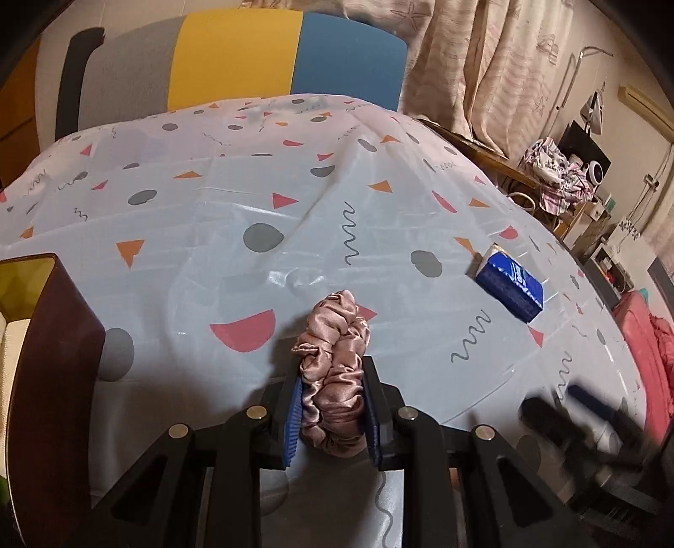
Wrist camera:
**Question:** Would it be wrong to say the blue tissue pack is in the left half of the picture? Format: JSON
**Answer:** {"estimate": "yes"}

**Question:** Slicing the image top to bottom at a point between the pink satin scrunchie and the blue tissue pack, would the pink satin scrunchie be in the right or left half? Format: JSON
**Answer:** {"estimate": "left"}

